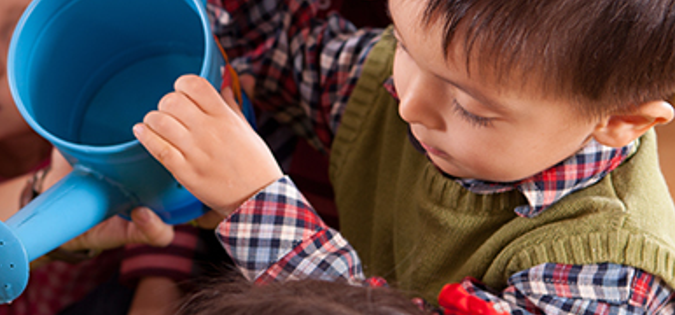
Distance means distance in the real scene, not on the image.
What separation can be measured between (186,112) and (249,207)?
3.2 inches

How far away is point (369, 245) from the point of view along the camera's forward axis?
0.94 m

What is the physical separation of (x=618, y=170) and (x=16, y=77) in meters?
0.45

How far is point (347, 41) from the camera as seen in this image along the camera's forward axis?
0.92 m

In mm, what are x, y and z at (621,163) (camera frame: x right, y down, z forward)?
(209, 4, 792)

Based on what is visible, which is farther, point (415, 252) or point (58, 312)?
point (58, 312)

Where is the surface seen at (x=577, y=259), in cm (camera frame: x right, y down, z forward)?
(16, 7, 74)

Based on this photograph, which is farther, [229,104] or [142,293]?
[142,293]

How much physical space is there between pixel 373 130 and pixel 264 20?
167 mm

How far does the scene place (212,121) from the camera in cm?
70

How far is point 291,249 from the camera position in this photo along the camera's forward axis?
0.73 m

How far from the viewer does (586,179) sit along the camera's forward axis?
2.54ft

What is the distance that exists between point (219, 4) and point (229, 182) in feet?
1.01

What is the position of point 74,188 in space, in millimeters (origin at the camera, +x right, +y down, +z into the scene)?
(-178, 21, 677)

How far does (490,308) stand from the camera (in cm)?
63

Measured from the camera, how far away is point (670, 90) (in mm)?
713

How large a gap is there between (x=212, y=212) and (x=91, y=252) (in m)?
0.13

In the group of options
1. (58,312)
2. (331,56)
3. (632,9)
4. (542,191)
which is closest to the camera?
(632,9)

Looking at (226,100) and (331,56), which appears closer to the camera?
(226,100)

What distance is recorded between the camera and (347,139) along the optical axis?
918 mm

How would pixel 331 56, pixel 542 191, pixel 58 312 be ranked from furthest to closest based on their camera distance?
pixel 58 312 → pixel 331 56 → pixel 542 191

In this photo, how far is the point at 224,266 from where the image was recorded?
3.22ft

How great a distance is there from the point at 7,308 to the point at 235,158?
59 centimetres
